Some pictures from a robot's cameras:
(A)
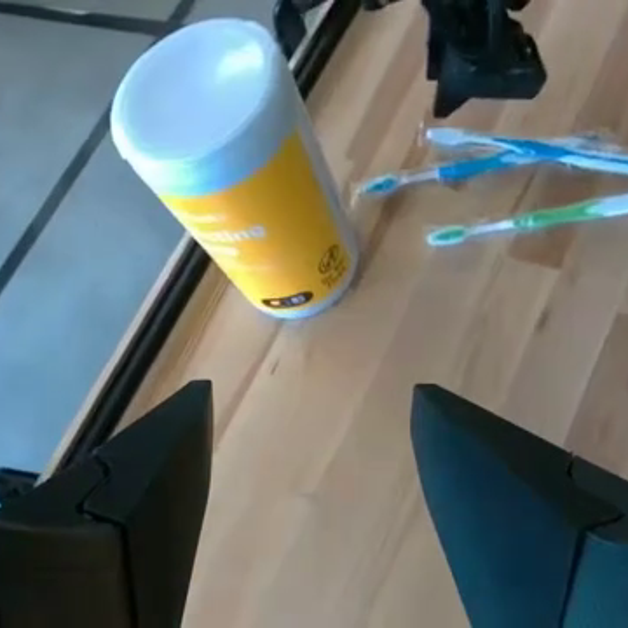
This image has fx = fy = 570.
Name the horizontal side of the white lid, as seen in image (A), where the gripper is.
right
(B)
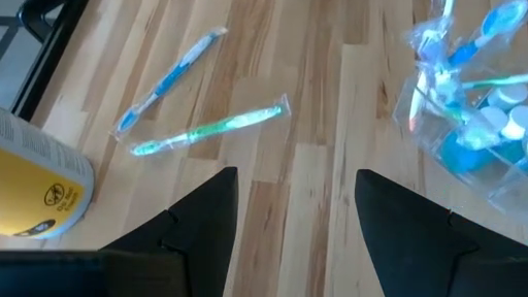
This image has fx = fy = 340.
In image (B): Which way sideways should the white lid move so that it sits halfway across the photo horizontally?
left
